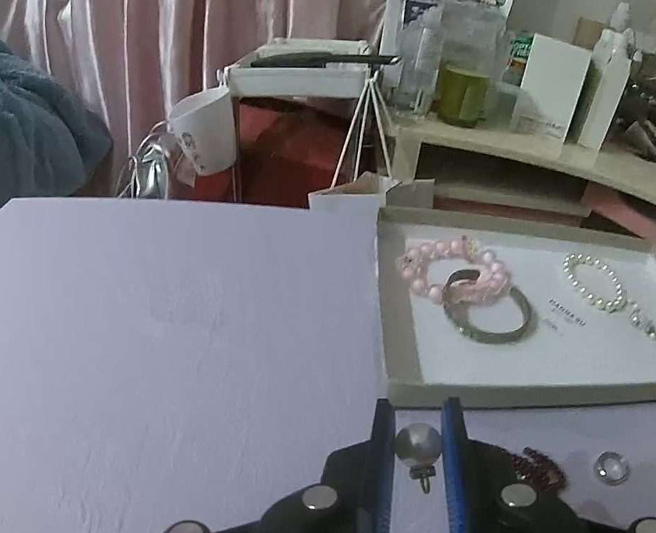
depth at the point at <562, 61>	62.6 cm.
extra depth of the point at <435, 56> over the point at <355, 511>	55.5 cm.
distance camera to the point at <630, 472>	19.6 cm.
depth reading for the point at <430, 101>	68.4 cm.
sensor-to-point at <184, 16> distance	82.0 cm.
